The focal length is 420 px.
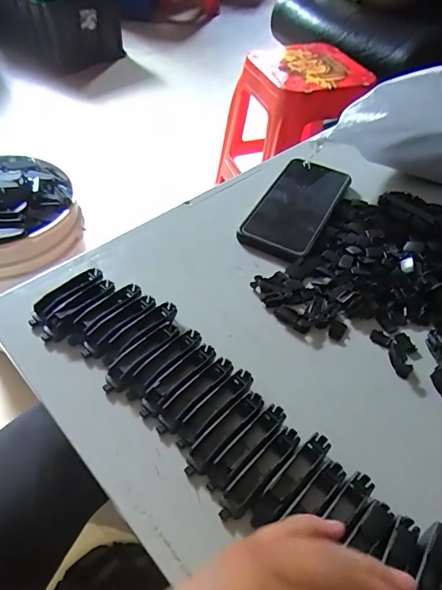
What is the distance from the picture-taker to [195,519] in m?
0.275

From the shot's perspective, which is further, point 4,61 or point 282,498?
point 4,61

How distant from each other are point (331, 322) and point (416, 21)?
4.451ft

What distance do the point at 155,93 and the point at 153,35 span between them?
0.269m

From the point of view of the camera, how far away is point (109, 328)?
0.351 metres

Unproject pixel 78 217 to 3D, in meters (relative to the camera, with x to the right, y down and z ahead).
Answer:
(-0.283, -0.155, 0.839)

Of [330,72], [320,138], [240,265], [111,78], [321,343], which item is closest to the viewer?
[321,343]

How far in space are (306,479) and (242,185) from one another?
33.5 centimetres

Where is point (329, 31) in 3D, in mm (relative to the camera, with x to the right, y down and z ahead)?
(302, -736, 1179)

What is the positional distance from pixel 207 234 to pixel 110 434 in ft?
0.748

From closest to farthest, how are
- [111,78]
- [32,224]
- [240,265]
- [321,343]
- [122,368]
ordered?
[122,368] < [321,343] < [240,265] < [32,224] < [111,78]

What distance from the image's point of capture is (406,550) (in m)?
0.262

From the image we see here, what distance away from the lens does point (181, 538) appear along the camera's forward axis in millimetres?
269

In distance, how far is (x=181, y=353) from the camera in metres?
0.344

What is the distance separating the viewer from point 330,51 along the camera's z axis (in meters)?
1.157

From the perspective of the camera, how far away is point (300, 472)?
288 mm

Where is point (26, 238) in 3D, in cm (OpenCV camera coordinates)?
(-34.3, -9.9, 74.2)

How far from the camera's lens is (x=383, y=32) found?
42.36 inches

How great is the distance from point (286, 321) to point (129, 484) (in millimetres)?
186

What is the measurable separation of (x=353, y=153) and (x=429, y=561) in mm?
416

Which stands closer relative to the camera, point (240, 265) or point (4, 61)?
point (240, 265)

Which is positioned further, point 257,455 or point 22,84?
point 22,84

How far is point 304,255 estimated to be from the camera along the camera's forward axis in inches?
17.00
